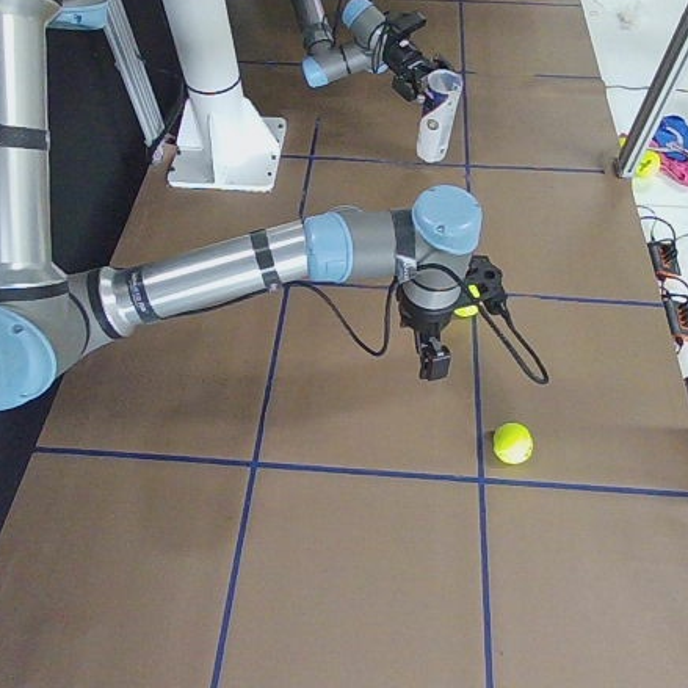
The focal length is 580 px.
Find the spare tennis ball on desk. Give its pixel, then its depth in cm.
(649, 162), 154.9 cm
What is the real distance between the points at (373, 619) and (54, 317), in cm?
64.0
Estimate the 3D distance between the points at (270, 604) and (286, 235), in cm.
57.5
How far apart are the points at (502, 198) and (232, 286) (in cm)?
86.4
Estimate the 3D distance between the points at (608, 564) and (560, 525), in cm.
9.0
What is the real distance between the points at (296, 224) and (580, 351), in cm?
68.7
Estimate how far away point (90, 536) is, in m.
0.953
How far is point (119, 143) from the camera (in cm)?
150.0
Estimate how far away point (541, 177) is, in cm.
143.7
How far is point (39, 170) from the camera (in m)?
0.590
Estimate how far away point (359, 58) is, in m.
1.421
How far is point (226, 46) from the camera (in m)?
1.208
